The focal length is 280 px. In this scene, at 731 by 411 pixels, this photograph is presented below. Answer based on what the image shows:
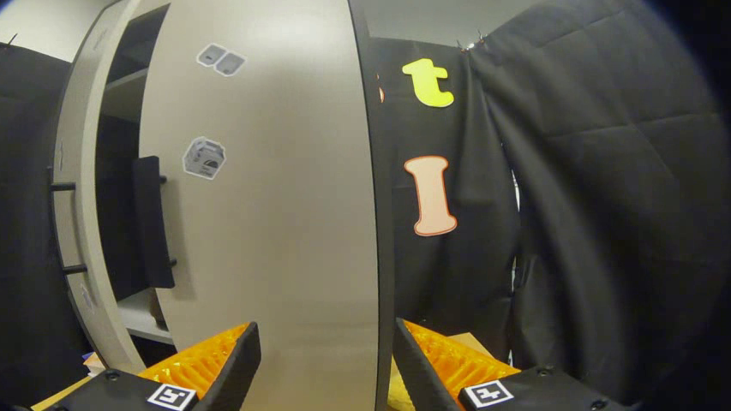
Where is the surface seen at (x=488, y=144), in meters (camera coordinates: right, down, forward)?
(0.514, -0.282, 1.020)

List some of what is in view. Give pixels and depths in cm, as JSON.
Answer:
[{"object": "shelf", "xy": [138, 317], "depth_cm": 30.5}]

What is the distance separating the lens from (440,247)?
1007 mm

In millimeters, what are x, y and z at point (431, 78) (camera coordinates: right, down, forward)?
(310, -632, 1067)

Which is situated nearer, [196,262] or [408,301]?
[196,262]

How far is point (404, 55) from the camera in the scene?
41.45 inches

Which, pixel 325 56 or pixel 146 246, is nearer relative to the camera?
pixel 146 246

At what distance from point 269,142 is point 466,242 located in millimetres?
915

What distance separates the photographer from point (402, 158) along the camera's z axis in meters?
0.996

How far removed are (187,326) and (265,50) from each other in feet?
1.284

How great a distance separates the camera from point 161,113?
226 mm

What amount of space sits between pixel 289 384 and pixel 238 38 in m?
0.507

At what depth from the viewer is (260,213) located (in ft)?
0.864

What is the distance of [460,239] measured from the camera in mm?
1002

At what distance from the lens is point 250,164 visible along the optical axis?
25.8cm

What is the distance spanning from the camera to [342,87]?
27.7 cm

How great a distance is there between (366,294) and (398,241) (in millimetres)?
685

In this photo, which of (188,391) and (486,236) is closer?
(188,391)
